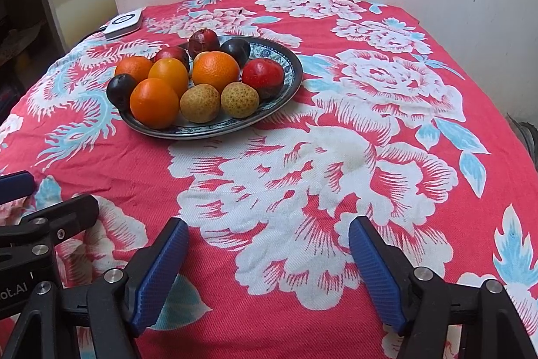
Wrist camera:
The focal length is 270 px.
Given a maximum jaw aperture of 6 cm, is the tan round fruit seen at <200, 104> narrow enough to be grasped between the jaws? yes
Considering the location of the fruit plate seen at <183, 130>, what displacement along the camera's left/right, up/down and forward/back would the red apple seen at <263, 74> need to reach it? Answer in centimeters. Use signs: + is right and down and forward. -5.2, +3.5, +0.1
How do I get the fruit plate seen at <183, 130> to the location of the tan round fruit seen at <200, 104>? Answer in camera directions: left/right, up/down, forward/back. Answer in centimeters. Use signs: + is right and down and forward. +1.4, -1.5, -1.0
